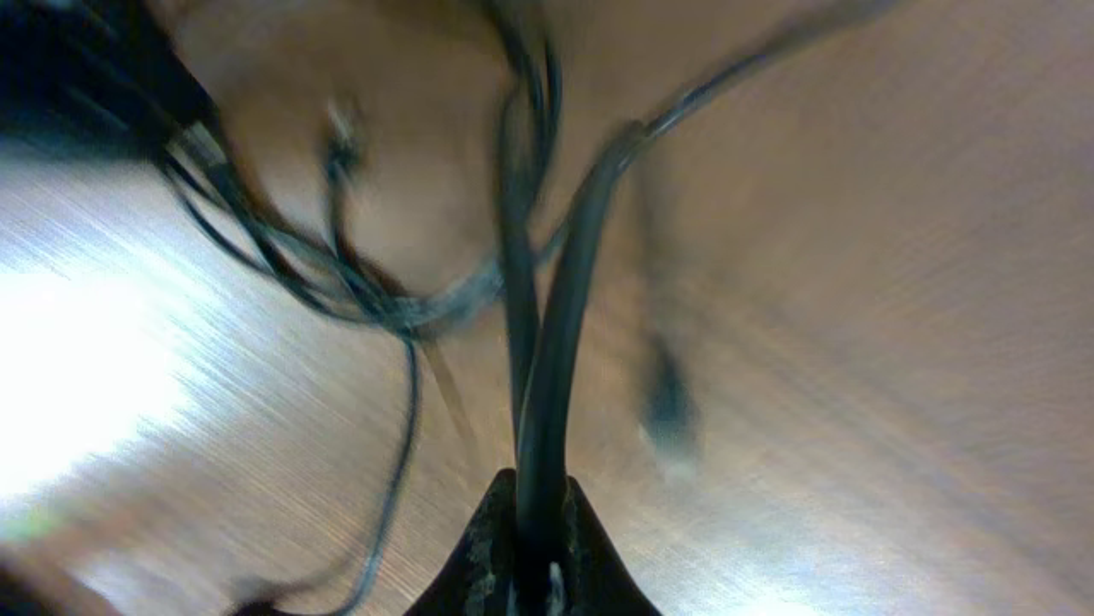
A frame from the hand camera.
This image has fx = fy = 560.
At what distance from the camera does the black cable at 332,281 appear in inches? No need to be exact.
11

